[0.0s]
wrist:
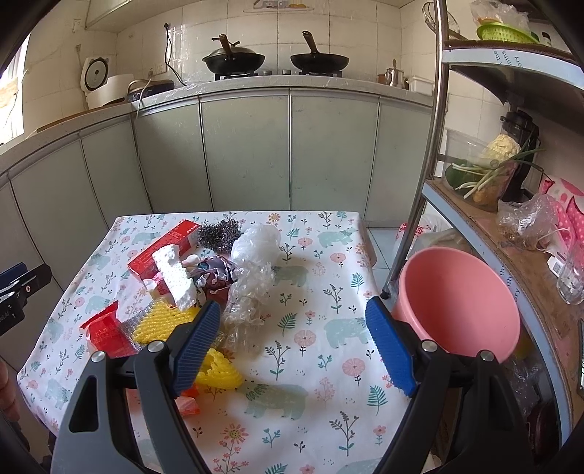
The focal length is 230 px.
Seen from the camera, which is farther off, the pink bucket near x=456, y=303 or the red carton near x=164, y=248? pink bucket
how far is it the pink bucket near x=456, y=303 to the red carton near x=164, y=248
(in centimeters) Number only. 49.7
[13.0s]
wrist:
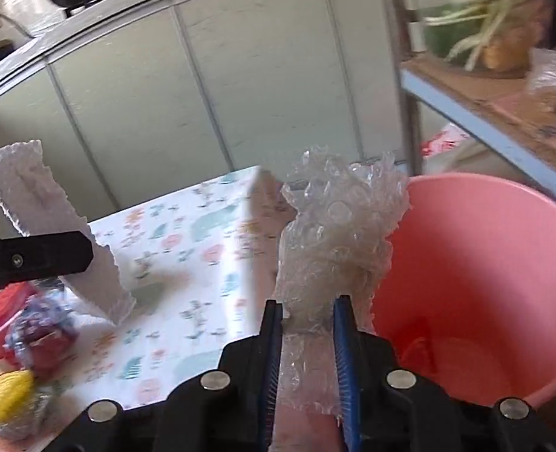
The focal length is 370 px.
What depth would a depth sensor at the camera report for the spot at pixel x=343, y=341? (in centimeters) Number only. 9.6
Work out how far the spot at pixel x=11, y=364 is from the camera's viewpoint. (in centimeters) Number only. 26.6
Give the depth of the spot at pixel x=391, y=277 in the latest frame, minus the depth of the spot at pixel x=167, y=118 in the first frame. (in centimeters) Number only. -44.9
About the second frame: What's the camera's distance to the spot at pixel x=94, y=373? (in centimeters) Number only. 26.5
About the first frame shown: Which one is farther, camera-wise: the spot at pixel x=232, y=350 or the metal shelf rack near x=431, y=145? metal shelf rack near x=431, y=145
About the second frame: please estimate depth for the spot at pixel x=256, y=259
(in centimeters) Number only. 31.0
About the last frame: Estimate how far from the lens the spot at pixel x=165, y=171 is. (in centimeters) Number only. 109.8
